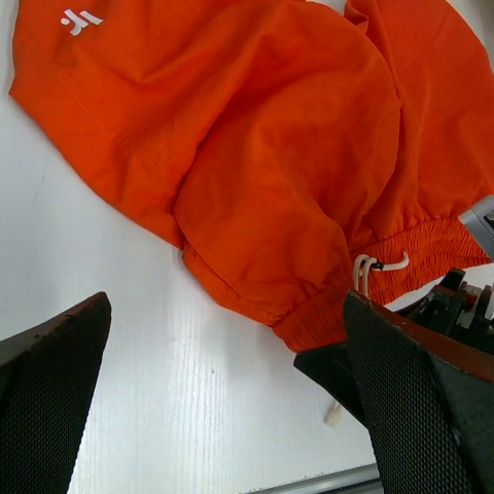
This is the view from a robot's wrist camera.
What is the fingertip distance to the small white logo at (80, 19)? Reply in plain English.
11.0 inches.

What is the fingertip distance to the white drawstring at (394, 266)? Reply in plain English.
9.7 inches.

